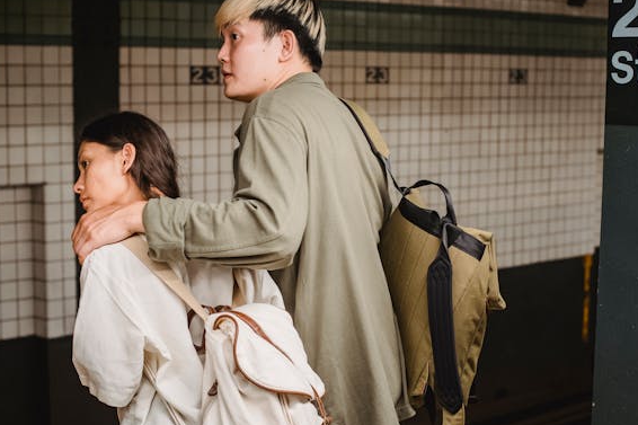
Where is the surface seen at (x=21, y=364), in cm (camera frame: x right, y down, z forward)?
(-144, 74, 514)

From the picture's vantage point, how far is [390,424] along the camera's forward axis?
301cm

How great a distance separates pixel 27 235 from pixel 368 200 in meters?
2.53

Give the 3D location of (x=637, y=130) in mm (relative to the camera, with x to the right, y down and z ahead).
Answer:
(869, -224, 2900)

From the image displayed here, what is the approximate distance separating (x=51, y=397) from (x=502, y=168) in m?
3.58

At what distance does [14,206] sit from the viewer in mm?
5009

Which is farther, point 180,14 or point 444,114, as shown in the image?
point 444,114

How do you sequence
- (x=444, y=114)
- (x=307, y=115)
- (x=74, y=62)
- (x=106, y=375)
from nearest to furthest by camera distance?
(x=106, y=375)
(x=307, y=115)
(x=74, y=62)
(x=444, y=114)

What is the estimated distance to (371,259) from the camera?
3.03 meters

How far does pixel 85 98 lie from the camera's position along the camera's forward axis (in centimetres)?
508

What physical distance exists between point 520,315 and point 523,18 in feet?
6.75

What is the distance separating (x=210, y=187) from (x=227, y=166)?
160mm

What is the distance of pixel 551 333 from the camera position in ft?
25.3

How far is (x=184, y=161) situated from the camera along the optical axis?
5.53 m

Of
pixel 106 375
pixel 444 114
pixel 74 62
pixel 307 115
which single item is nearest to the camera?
pixel 106 375

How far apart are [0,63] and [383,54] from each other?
2.50 meters

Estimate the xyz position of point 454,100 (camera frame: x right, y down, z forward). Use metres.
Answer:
(0.89, -0.73, 6.93)

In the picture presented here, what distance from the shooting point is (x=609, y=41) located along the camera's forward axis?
2952 millimetres

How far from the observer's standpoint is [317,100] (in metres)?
2.96

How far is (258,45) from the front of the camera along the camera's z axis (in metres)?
3.02

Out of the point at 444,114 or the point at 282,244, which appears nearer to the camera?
the point at 282,244

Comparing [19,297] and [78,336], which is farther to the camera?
[19,297]

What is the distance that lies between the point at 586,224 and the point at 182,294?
5.91 meters
